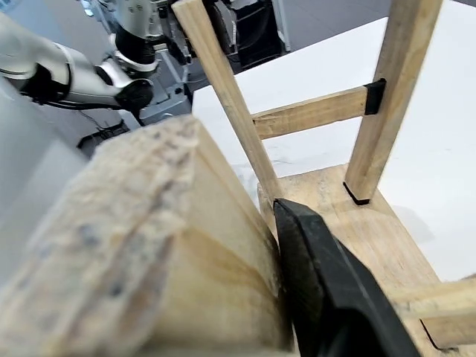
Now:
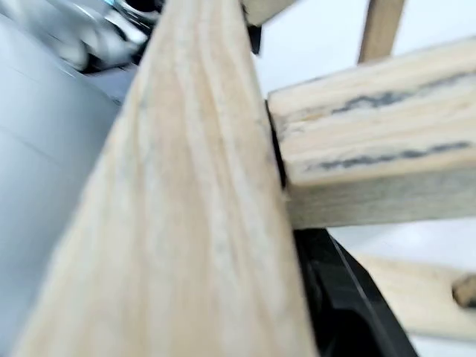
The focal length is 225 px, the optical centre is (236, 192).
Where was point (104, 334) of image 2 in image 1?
out of view
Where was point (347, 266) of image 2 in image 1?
on the gripper
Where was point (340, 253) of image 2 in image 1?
on the gripper
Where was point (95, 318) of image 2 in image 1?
out of view
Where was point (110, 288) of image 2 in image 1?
out of view
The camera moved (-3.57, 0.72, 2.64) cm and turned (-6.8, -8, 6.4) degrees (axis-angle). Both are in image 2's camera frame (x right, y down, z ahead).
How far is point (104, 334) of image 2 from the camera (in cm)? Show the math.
Same point in image 1: out of view, so can't triangulate
Depth ~ 4.4 cm
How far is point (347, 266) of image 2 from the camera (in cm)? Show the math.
Same point in image 1: it moves with the camera, so can't triangulate
Depth ~ 6.0 cm
